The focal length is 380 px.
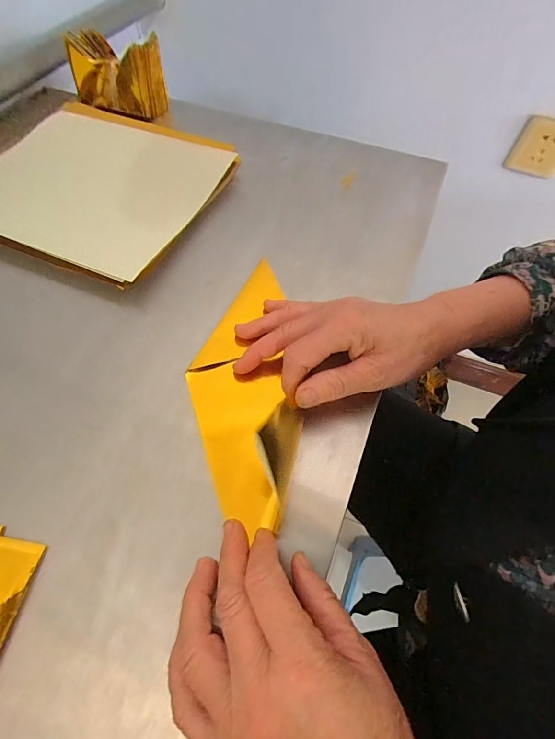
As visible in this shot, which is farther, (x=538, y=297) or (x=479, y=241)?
(x=479, y=241)

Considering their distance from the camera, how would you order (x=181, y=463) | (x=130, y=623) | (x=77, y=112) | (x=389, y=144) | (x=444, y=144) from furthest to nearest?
(x=389, y=144)
(x=444, y=144)
(x=77, y=112)
(x=181, y=463)
(x=130, y=623)

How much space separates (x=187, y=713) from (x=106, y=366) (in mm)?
235

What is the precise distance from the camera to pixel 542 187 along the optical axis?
28.59 inches

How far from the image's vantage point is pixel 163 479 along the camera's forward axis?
27.2 cm

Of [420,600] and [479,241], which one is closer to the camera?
[420,600]

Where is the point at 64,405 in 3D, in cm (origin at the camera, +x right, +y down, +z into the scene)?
(-16.7, 2.8, 29.9)

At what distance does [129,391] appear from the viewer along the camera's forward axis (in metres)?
0.305

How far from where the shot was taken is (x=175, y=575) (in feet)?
0.796

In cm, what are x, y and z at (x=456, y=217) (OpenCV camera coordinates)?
(38.4, -32.6, 81.4)

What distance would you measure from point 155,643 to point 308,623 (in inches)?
3.86

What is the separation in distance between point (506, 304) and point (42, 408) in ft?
1.182

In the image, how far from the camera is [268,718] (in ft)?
0.553

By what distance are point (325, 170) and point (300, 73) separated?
37.9cm

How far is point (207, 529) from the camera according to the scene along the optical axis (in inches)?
10.13

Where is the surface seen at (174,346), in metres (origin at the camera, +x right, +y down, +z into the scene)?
(-0.088, -0.020, 0.324)

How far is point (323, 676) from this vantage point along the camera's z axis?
0.173 m

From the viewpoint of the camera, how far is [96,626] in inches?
8.87

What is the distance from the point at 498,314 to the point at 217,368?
217 mm

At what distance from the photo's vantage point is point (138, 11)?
0.647 metres

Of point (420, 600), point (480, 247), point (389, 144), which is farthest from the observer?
point (480, 247)

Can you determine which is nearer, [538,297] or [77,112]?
[538,297]

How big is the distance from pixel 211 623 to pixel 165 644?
0.042 m
